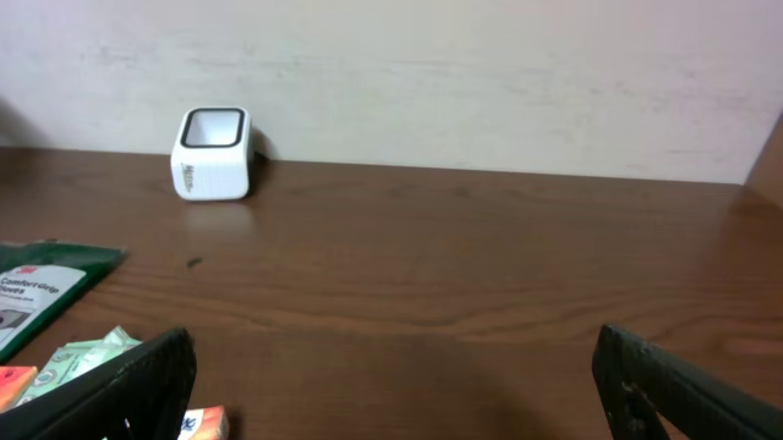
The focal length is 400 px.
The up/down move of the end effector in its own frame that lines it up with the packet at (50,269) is 11.6 cm down.
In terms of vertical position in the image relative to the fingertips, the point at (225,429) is further down.
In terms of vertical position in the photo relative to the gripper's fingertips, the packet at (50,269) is further up.
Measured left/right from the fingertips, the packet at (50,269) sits 30.1 cm to the left.
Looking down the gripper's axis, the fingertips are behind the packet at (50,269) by 22.5 cm.
